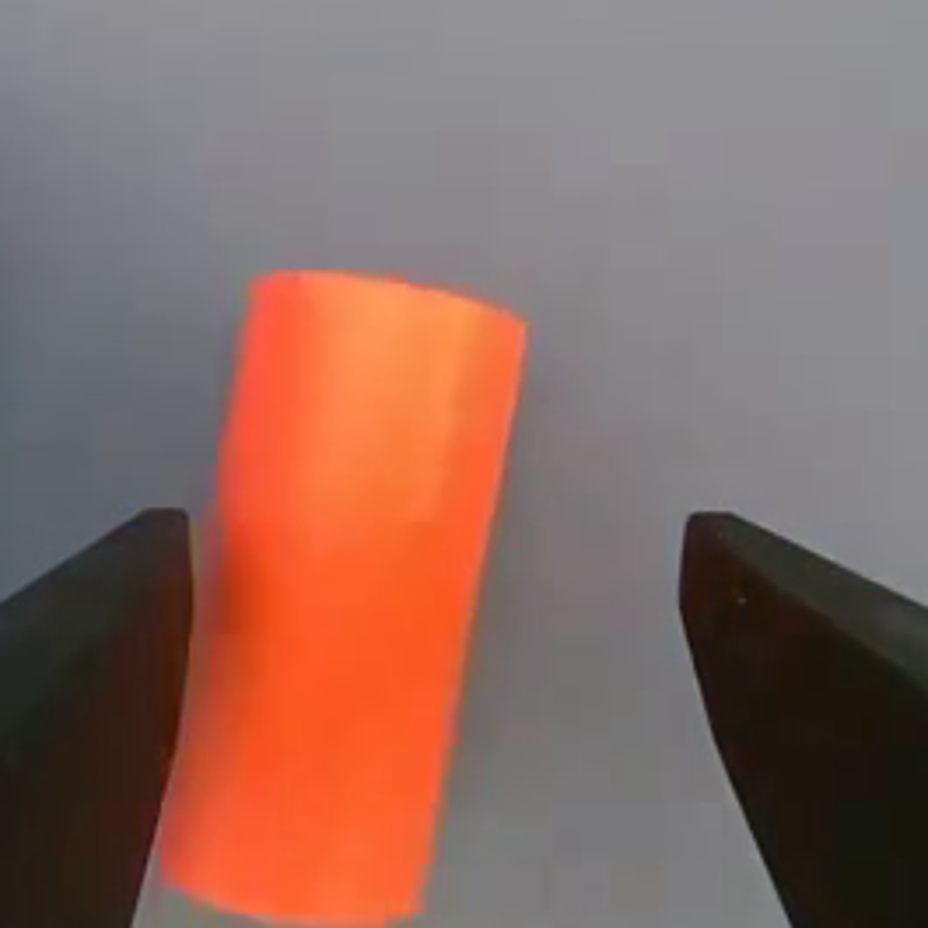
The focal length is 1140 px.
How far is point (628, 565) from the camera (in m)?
0.133
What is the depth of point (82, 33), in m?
0.141
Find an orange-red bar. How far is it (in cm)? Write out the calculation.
Pixel: (379, 369)
Edge pixels: (277, 922), (396, 282)
Size in pixels = sqrt((396 - 277)^2 + (922 - 282)^2) = 651 px
Actual size: about 6.1 cm
Distance from the camera = focal length * actual size / size in pixels = 1140 * 6.1 / 651 = 10.7 cm
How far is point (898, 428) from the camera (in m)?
0.134
